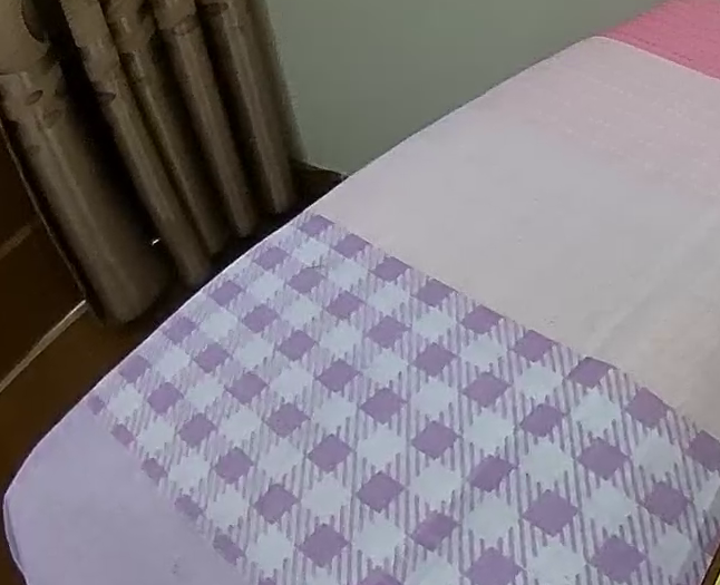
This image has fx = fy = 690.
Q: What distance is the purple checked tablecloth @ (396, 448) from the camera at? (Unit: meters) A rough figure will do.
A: Approximately 0.23 m.
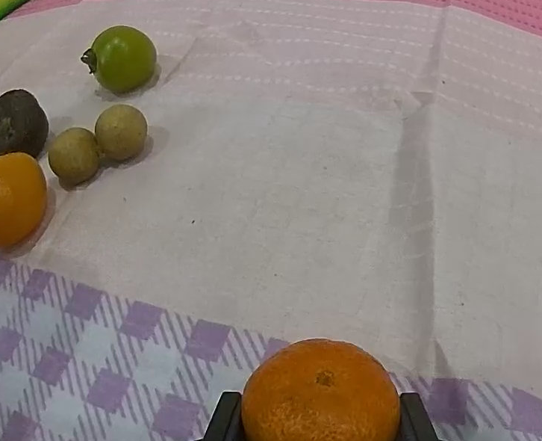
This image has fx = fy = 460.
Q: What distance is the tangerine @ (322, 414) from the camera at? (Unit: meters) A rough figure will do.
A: Approximately 0.09 m.
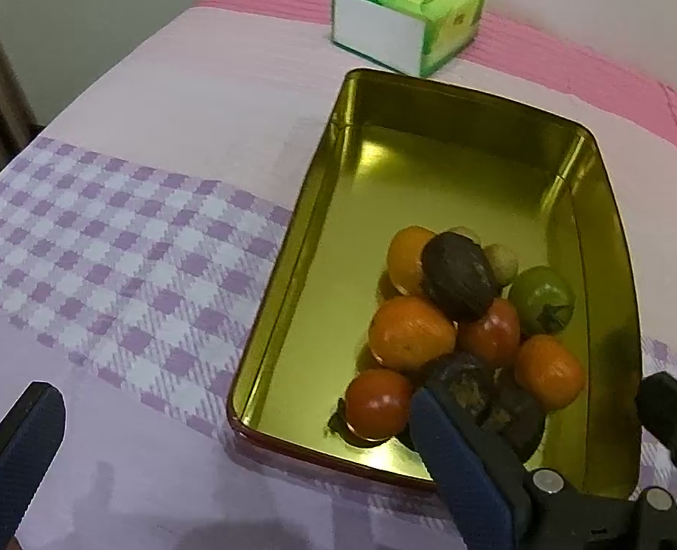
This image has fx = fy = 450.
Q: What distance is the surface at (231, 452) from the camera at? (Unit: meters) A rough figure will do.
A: Approximately 0.19 m.
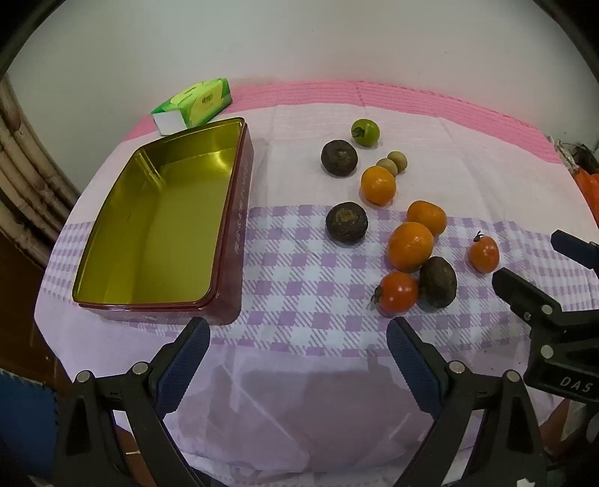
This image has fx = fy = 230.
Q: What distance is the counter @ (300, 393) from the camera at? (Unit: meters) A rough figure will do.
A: Approximately 0.14 m.
